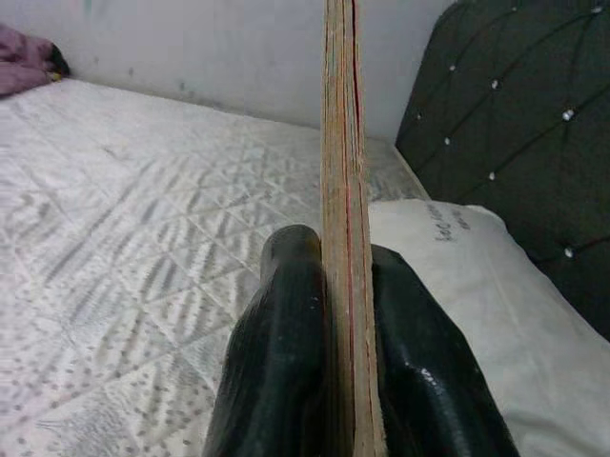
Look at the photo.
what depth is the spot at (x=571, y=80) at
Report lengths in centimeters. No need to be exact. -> Approximately 70 cm.
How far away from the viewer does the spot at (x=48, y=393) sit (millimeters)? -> 444 mm from the camera.
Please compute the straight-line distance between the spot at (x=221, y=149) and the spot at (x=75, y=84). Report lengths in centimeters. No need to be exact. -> About 67 cm.
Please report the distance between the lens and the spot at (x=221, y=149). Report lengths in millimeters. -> Maybe 1162 mm.
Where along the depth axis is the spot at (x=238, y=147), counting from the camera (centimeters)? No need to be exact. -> It's 121 cm away.
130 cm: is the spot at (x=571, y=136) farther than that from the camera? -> no
